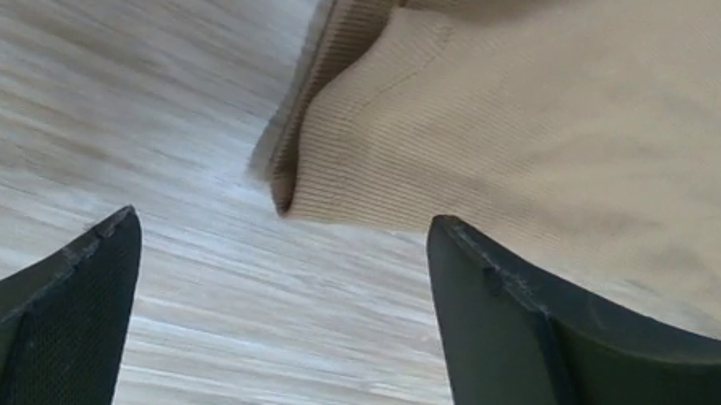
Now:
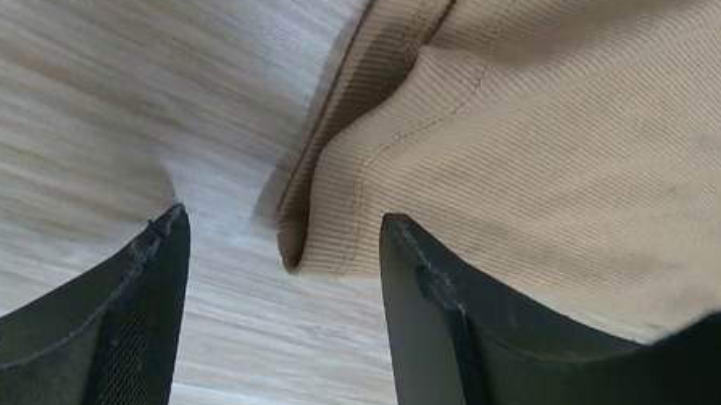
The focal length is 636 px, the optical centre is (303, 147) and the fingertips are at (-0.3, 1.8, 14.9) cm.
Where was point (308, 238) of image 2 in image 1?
[297, 184]
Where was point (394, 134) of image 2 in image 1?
[373, 89]
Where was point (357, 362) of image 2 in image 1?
[350, 312]
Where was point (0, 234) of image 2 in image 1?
[23, 183]
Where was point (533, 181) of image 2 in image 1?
[509, 138]
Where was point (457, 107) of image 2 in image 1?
[430, 64]
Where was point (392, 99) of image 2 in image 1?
[369, 55]
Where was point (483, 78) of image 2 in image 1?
[453, 36]
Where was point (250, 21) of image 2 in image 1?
out of view
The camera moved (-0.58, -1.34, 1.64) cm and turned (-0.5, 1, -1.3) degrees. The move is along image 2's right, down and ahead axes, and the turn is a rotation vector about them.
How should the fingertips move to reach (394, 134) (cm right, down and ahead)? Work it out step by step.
Match in image 1: (373, 89)
Lens distortion: small
With the camera's turn undone = (373, 89) rotated by (0.5, -1, 1.3) degrees = (363, 85)
Parallax in y = 85 - 134 = -49 px
Pixels from centre = 85 - 147 = -62 px
Depth = (focal length × move down - pixels from centre × move ahead) / parallax = (636 × (-1.34) - (-62) × 1.64) / (-49) = (-852.24 - (-101.68)) / (-49) = -750.56 / (-49) = 15.3 cm
Right of the camera = (x - centre x) × depth / focal length = (394 - 303) × 15.3 / 636 = 2.2 cm
Down from the camera = (y - centre y) × depth / focal length = (134 - 147) × 15.3 / 636 = -0.3 cm
Offset = (right, down, depth) - fingertips = (2.2, -0.3, 15.3) - (-0.3, 1.8, 14.9) = (2.5, -2.1, 0.4) cm
Between the fingers? no
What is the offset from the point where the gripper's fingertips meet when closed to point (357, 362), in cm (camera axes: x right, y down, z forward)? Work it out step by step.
Match in image 1: (350, 312)
Lens distortion: small
With the camera's turn undone = (350, 312) rotated by (0.5, -1, 1.3) degrees = (335, 307)
Parallax in y = 307 - 362 = -55 px
Pixels from centre = 307 - 147 = 160 px
Depth = (focal length × move down - pixels from centre × move ahead) / parallax = (636 × (-1.34) - 160 × 1.64) / (-55) = (-852.24 - 262.4) / (-55) = -1114.64 / (-55) = 20.3 cm
Right of the camera = (x - centre x) × depth / focal length = (357 - 303) × 20.3 / 636 = 1.7 cm
Down from the camera = (y - centre y) × depth / focal length = (362 - 147) × 20.3 / 636 = 6.9 cm
Offset = (right, down, depth) - fingertips = (1.7, 6.9, 20.3) - (-0.3, 1.8, 14.9) = (2.0, 5.1, 5.4) cm
Between the fingers? no
